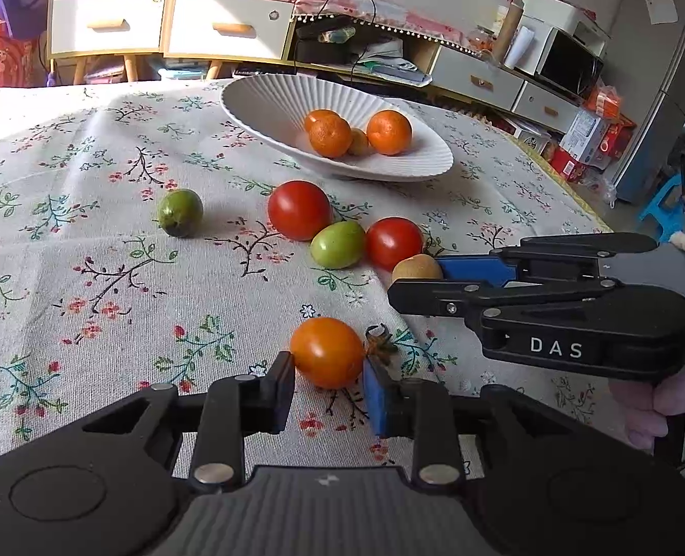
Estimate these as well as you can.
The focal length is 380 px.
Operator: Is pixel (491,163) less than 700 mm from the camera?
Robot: yes
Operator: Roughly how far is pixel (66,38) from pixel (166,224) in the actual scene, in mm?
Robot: 1087
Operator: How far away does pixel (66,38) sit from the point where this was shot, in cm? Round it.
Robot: 72
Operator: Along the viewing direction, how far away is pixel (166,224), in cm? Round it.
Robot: 20
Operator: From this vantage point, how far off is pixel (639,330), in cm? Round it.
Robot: 10
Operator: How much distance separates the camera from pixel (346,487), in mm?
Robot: 58
